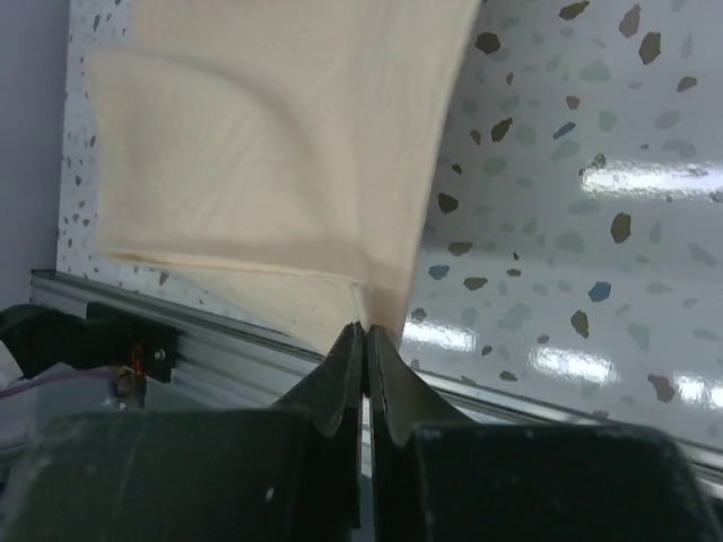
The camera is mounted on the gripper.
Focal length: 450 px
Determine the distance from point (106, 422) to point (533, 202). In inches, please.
Straight-line distance, point (106, 422) to point (533, 202): 12.9 in.

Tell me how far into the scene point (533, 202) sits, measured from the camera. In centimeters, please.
The camera sees point (533, 202) at a depth of 32.4 cm.

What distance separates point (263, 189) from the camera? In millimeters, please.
Point (263, 189) appears at a camera distance of 399 mm.

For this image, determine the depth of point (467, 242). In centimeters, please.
The range from the camera to point (467, 242) is 35.0 cm.

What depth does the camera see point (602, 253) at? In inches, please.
The camera sees point (602, 253) at a depth of 11.9 in.

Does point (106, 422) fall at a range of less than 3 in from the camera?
yep

